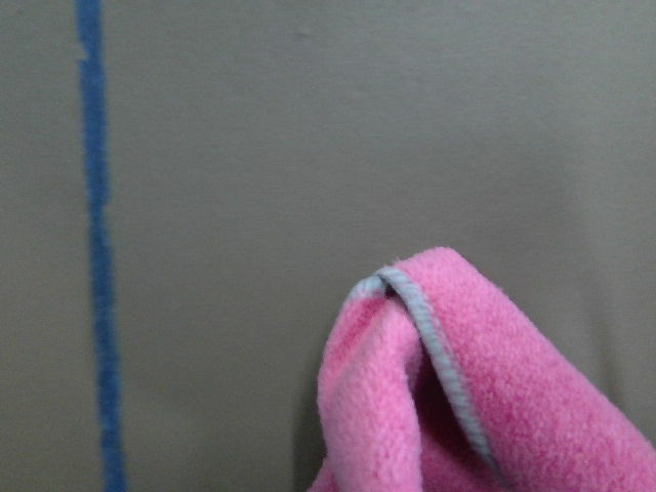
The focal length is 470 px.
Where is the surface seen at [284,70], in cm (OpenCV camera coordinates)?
(-1.6, -6.4, 17.4)

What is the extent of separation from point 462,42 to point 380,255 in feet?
0.270

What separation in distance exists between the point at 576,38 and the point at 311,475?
0.187 meters

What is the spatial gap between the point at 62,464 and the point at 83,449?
0.036ft

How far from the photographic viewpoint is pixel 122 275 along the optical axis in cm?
18.1

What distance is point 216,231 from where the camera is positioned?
0.585ft

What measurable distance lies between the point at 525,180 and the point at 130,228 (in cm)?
14.8

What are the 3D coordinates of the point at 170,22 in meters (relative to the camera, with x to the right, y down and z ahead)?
(-0.059, -0.082, 0.175)

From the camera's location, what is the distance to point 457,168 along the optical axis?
0.567 ft

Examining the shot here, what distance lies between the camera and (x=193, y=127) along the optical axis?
0.177m

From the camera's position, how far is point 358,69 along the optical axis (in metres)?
0.173

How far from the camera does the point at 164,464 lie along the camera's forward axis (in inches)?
7.21

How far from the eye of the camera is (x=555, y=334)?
173mm

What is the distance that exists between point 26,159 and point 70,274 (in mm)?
47

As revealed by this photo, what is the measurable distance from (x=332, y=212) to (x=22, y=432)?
0.490 feet

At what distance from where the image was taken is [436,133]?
17.3 centimetres

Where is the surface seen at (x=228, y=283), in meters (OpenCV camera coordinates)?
(-0.038, 0.015, 0.179)

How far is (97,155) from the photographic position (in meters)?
0.180
